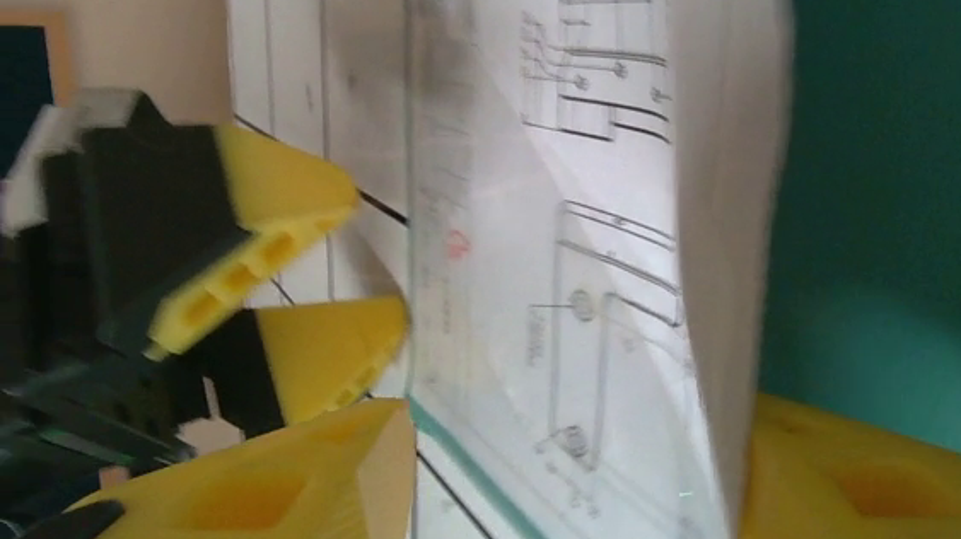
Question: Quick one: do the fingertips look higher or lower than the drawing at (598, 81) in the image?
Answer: The fingertips are lower in the image.

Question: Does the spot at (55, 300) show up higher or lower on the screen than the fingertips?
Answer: The spot at (55, 300) is higher in the photo.

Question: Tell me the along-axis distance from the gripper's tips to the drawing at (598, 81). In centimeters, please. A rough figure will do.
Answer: I'd say 9 cm.

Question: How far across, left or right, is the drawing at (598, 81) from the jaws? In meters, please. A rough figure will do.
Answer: 0.01 m right, approximately.

